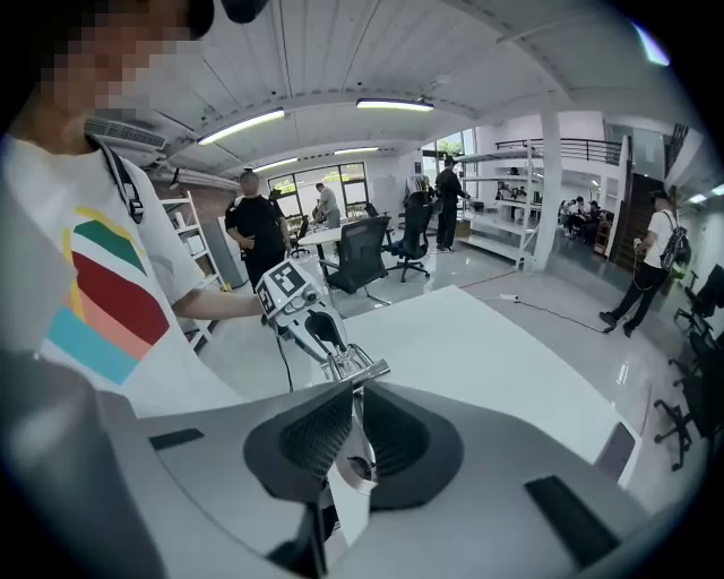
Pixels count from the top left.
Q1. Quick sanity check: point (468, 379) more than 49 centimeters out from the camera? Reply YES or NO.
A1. NO

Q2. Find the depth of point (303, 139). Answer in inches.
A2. Looks like 122.0 inches.

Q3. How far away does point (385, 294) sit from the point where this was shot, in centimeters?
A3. Roughly 224.1 centimeters from the viewpoint.

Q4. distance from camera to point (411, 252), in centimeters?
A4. Roughly 213.8 centimeters.

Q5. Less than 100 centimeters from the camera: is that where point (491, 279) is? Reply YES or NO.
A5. NO

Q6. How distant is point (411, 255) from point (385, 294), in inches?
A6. Somewhere around 24.6 inches.

